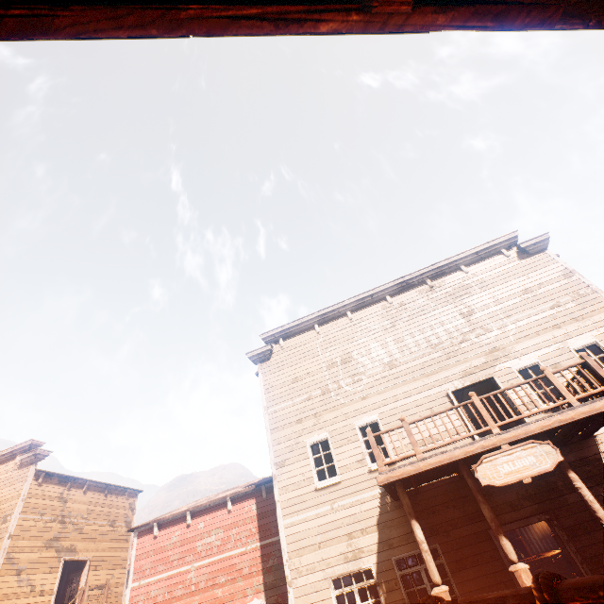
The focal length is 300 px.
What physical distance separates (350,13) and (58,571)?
2496 cm

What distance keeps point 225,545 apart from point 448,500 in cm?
980

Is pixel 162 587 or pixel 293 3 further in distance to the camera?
pixel 162 587

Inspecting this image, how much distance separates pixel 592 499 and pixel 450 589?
15.1 feet

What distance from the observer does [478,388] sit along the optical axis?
13.2 meters

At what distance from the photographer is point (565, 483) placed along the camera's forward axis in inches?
338

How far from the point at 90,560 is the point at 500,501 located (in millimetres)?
22160

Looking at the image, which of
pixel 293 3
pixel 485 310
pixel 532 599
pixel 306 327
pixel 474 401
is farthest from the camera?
pixel 306 327

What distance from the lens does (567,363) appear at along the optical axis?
10367 mm

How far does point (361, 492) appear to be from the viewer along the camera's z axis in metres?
10.1

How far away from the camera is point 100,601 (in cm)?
1728

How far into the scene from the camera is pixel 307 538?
9844 mm

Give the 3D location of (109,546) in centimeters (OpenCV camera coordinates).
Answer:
(-1208, 1533, 1891)

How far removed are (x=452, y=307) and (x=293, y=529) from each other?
10.5 meters

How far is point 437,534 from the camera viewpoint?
8852 mm

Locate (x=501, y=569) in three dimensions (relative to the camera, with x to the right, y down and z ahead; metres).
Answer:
(5.29, 7.09, 8.01)

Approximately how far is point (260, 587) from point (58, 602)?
59.6ft

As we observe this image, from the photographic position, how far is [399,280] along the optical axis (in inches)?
572

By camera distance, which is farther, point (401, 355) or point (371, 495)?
point (401, 355)

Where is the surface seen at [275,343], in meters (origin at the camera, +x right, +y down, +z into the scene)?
(-1.35, 2.06, 15.16)

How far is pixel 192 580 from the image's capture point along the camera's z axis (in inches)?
500

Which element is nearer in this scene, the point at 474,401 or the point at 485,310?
the point at 474,401

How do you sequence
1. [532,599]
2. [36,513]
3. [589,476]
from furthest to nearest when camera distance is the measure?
[36,513] > [589,476] > [532,599]
